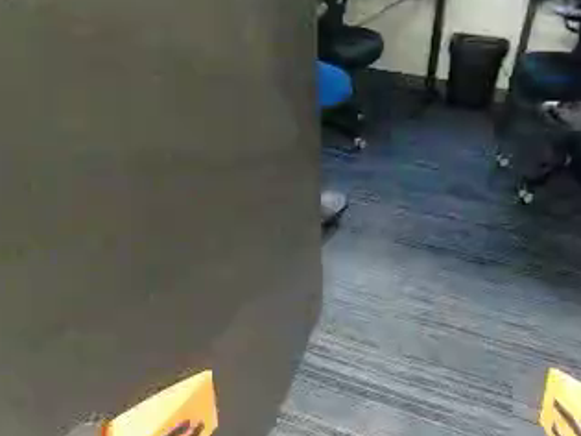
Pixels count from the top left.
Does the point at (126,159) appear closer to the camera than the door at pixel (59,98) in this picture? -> no
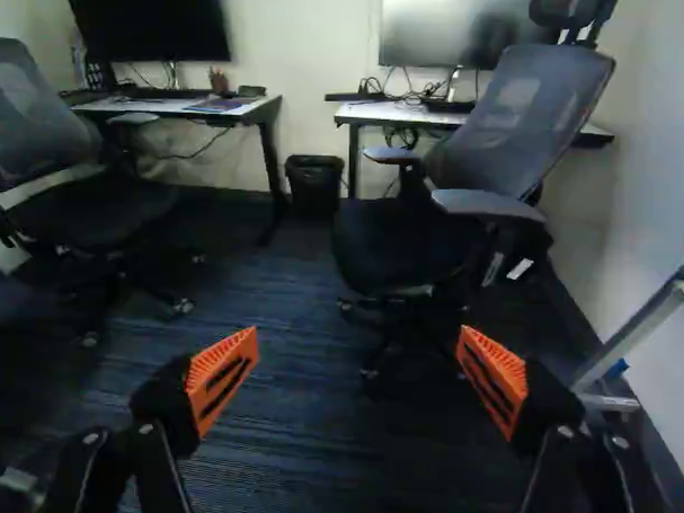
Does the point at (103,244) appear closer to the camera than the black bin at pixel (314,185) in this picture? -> yes
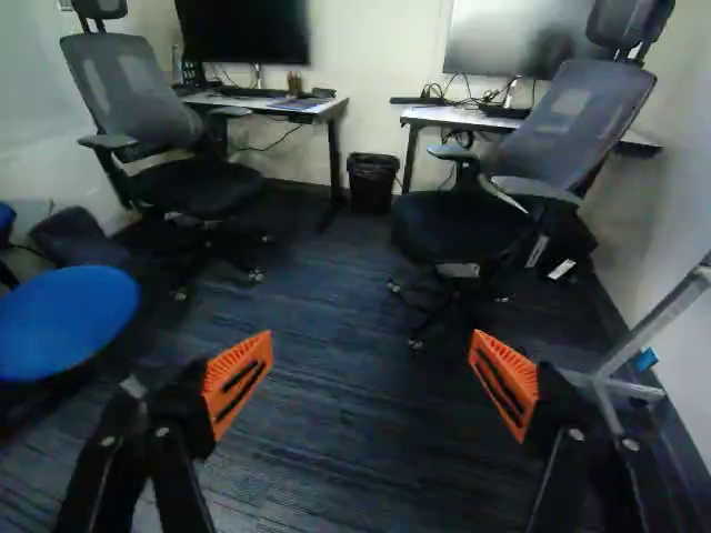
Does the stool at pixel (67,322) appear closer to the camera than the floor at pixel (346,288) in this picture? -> yes
